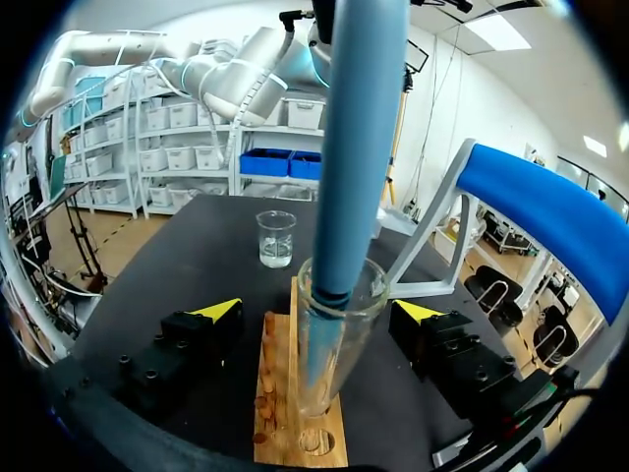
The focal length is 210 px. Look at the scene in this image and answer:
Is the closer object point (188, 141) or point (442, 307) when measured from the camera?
point (442, 307)

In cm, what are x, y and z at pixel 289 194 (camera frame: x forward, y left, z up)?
(207.2, 29.8, 36.5)

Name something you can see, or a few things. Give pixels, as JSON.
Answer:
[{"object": "tube", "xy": [340, 328]}]

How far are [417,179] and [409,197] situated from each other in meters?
0.254

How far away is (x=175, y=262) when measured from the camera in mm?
314

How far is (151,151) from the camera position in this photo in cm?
141.6

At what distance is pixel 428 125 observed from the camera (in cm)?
200.4

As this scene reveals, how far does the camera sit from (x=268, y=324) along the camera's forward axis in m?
0.184

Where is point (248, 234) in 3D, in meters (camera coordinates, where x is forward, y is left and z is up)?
(0.435, 0.154, -0.009)

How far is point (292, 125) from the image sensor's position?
1.469 metres

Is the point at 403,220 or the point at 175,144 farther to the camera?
the point at 175,144

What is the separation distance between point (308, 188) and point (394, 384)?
205.2cm

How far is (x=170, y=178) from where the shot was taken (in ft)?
6.184

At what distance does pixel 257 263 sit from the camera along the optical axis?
0.359 m

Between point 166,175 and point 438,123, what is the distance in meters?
3.119

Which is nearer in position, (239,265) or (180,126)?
(239,265)

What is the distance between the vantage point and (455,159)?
0.731 ft

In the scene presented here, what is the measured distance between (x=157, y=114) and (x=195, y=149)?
59.5 centimetres
